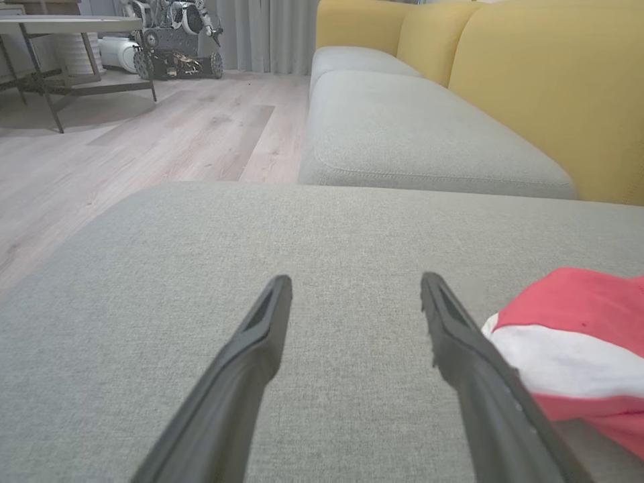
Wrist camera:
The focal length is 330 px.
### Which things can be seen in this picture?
A sofa, a red and white cloth, two gripper fingers, a table, a wheeled machine and a curtain are in view.

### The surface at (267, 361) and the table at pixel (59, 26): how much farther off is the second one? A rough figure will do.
The table at pixel (59, 26) sits 1434 mm further back.

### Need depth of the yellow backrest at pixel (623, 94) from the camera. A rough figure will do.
I'd estimate 563 mm.

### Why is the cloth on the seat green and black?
The cloth on the seat is actually red and white, not green and black.

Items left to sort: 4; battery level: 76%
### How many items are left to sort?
4 items

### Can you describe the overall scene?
A gripper with two dark fingers is held over the grey seat of a long sofa with a yellow back, and a red and white cloth lies to the right. Behind it, a pale wood floor leads to a table, a wheeled machine and a grey curtain.

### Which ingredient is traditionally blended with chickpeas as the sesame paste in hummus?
Tahini

